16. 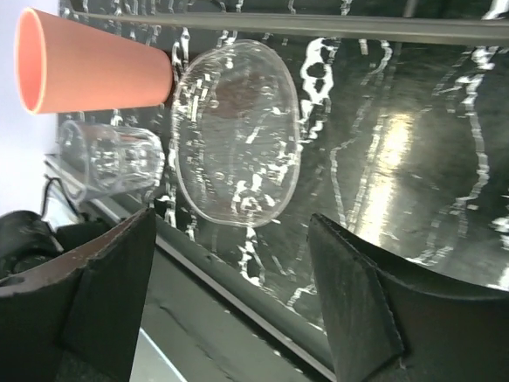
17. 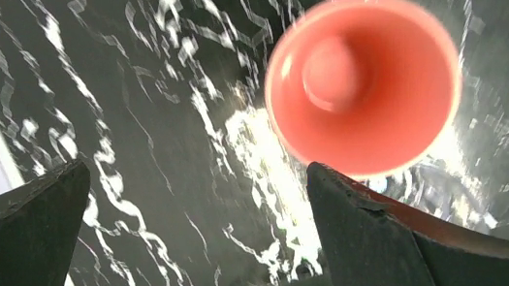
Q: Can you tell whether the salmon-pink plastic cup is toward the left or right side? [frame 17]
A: right
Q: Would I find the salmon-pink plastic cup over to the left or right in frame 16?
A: left
